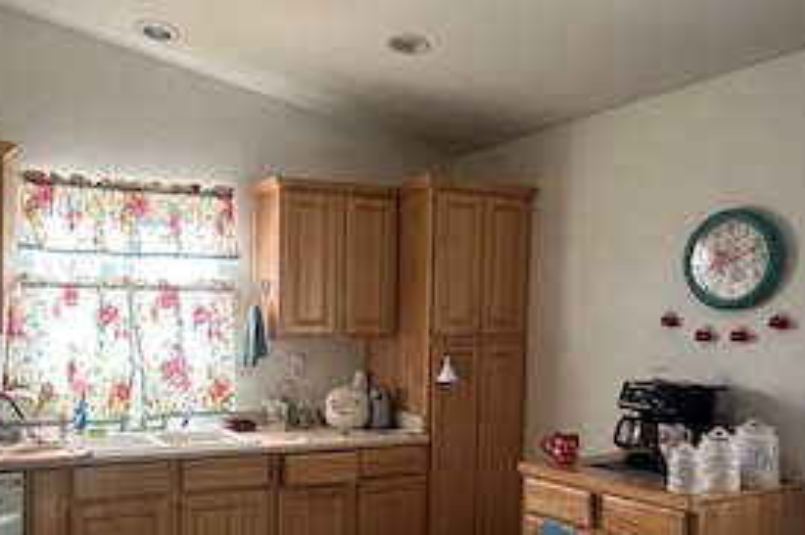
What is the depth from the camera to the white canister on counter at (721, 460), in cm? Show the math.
Edges: (718, 428), (718, 493)
Actual size parallel to the image plane ≈ 23.8 cm
Size in pixels = 493 − 428 = 65 px
Focal length ≈ 850 px
Depth = focal length × actual size ÷ size in pixels = 850 × 23.8 ÷ 65 = 311.2 cm
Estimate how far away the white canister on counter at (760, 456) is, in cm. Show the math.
Edges: (753, 417), (765, 487)
Actual size parallel to the image plane ≈ 26.7 cm
Size in pixels = √((765 − 753)² + (487 − 417)²) = 71 px
Depth = focal length × actual size ÷ size in pixels = 850 × 26.7 ÷ 71 = 319.6 cm
